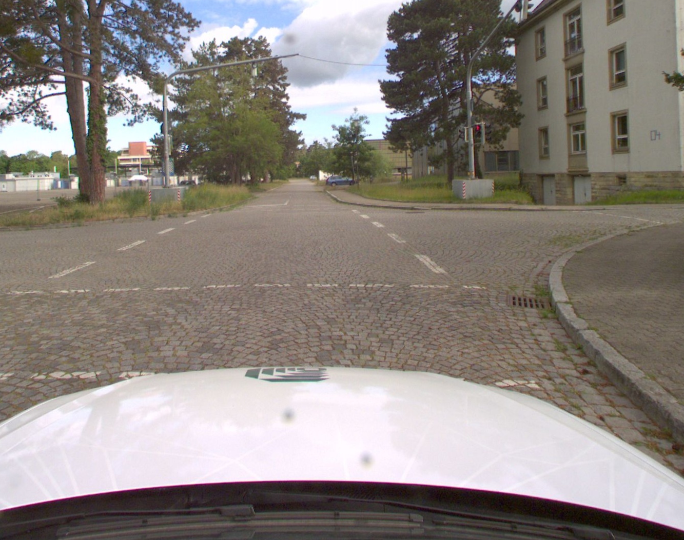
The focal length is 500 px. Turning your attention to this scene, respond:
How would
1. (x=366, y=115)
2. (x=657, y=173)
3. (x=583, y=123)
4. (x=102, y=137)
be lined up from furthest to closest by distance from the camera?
(x=366, y=115) > (x=583, y=123) > (x=657, y=173) > (x=102, y=137)

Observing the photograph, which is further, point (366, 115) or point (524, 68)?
point (366, 115)

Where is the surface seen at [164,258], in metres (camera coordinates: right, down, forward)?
(-3.37, -0.19, 9.15)

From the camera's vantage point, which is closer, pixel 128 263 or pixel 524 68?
pixel 128 263

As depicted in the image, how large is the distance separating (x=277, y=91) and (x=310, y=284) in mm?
60117

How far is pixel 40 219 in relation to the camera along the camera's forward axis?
16768 millimetres

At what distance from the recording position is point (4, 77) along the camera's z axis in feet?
77.0

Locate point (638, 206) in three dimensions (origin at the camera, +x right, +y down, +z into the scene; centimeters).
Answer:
(1047, -238, 1928)

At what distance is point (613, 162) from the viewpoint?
2889cm

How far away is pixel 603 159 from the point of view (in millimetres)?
29713

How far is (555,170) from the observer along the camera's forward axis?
35.2 meters

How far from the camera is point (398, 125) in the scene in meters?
37.0

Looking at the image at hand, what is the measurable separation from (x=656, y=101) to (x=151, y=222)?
24016 millimetres

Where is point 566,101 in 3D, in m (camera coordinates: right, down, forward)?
(14.20, -10.79, 32.69)

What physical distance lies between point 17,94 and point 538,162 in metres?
34.8

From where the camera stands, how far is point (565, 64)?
32.2 meters

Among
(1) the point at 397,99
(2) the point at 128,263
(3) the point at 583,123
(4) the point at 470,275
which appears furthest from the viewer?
(1) the point at 397,99

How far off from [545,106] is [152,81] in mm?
26669

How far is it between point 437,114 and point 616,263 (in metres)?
34.8

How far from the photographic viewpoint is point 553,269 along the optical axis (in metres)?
7.72

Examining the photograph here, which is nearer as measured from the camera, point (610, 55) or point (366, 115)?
point (610, 55)

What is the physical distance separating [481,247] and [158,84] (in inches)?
802

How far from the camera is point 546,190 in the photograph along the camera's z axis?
3759 centimetres
